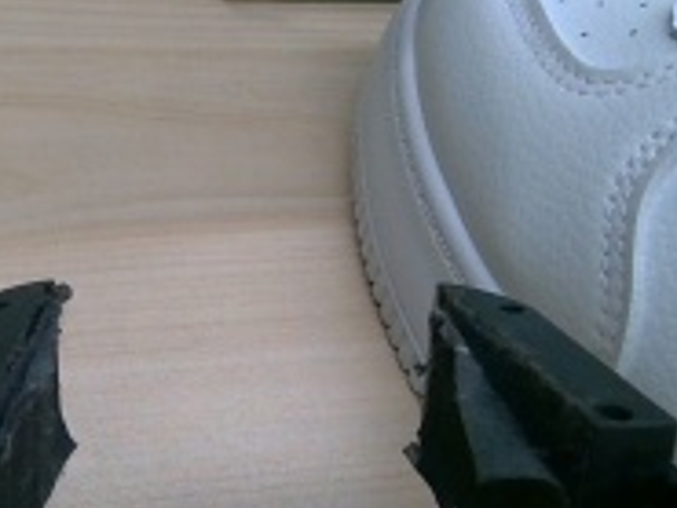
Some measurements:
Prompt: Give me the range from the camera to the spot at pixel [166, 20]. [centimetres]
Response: 23 cm

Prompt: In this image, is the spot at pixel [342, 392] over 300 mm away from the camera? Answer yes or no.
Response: no

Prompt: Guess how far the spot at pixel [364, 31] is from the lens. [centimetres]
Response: 25 cm

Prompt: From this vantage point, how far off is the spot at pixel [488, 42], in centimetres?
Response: 16 cm

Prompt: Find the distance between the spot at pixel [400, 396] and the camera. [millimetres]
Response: 154 mm

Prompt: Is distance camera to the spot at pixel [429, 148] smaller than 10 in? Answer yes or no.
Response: yes

